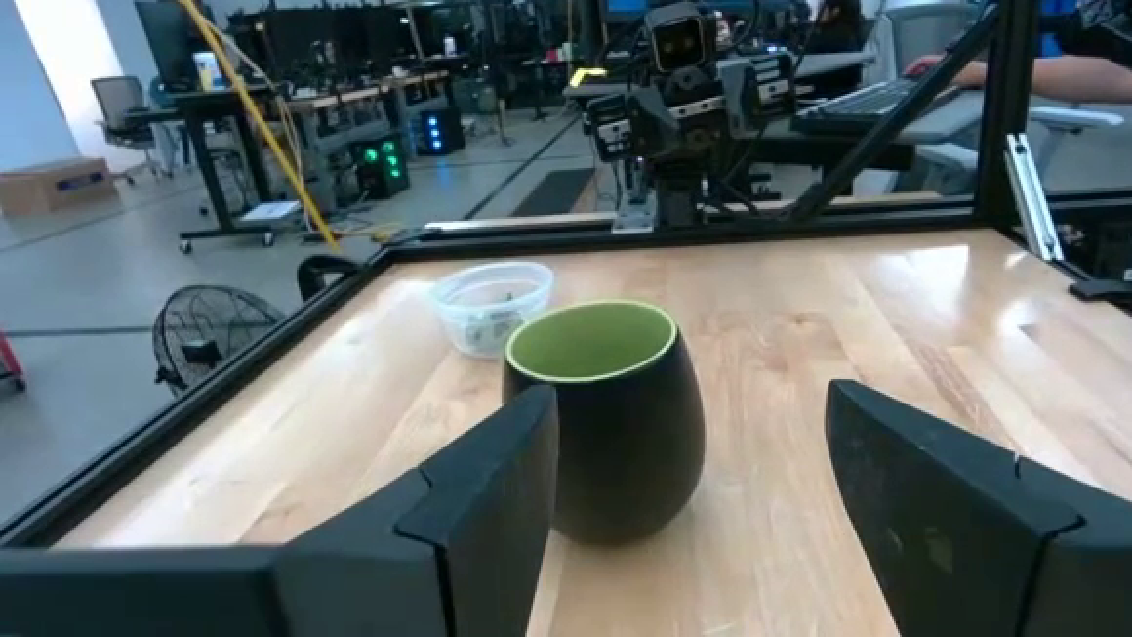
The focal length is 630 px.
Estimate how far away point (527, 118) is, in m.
5.353
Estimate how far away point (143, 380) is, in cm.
212.4
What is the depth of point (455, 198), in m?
3.851
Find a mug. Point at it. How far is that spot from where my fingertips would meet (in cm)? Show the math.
Where the fingertips would meet: at (688, 402), depth ≈ 11.0 cm
Mug: at (600, 350), depth ≈ 34.9 cm
Ahead = object depth − fingertip depth = 34.9 − 11.0 = 23.9 cm
Right of the fingertips ≈ -2.6 cm
Down from the fingertips ≈ 1.3 cm
Straight-line distance = √(ahead² + right² + down²) = √(23.9² + (-2.6)² + 1.3²) = 24.1 cm
